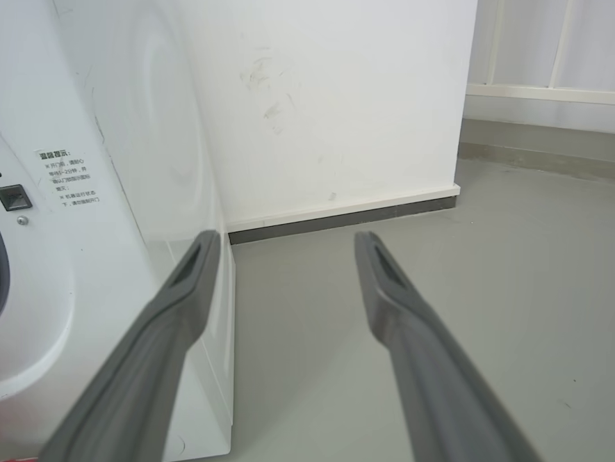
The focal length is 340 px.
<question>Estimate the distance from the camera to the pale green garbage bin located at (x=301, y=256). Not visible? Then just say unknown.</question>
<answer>unknown</answer>
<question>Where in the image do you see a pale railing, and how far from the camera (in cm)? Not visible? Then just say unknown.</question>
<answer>(x=600, y=96), 127.0 centimeters</answer>
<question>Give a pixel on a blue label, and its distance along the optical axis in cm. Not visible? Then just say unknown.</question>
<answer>unknown</answer>
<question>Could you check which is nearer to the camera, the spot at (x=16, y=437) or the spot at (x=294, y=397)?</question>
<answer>The spot at (x=16, y=437) is the nearer one.</answer>
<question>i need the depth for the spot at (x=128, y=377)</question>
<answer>The spot at (x=128, y=377) sits about 6.5 centimeters away.</answer>
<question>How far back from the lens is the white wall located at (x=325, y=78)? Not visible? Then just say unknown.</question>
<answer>It's about 83.2 centimeters away.</answer>
